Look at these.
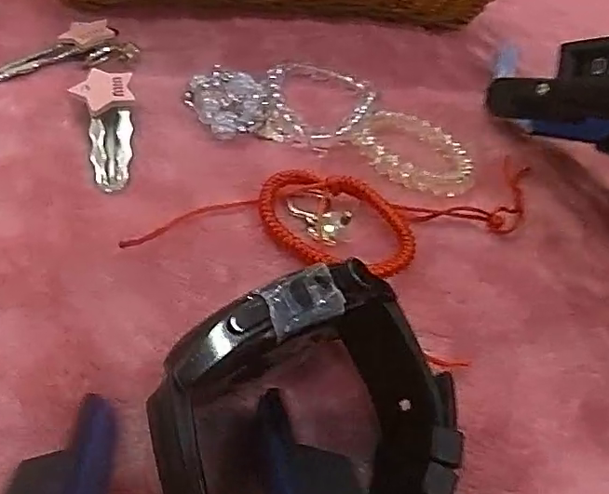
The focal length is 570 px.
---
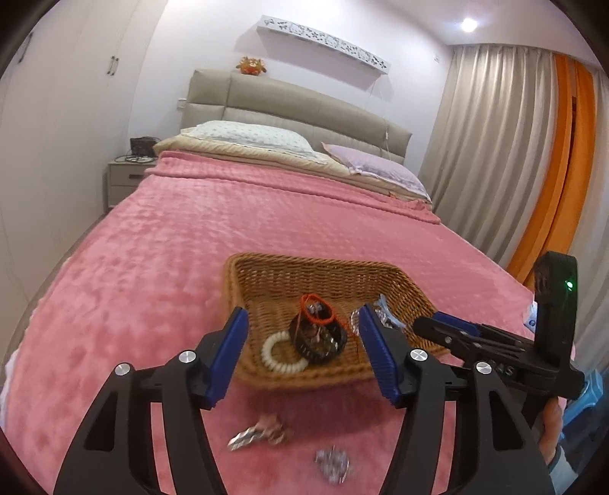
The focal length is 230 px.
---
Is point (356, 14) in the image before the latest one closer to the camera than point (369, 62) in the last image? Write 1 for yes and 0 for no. 1
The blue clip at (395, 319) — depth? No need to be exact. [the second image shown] 32 centimetres
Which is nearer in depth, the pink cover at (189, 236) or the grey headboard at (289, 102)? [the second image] the pink cover
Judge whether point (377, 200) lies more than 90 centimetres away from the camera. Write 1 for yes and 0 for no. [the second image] 1
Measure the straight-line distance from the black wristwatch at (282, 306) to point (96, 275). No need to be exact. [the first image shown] 6 centimetres
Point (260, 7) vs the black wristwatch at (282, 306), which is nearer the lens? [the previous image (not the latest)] the black wristwatch at (282, 306)
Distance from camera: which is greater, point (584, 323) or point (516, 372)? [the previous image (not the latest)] point (584, 323)
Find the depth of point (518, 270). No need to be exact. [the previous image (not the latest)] 19 centimetres
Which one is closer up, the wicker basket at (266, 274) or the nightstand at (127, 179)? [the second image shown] the wicker basket
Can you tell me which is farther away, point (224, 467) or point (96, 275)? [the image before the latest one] point (96, 275)
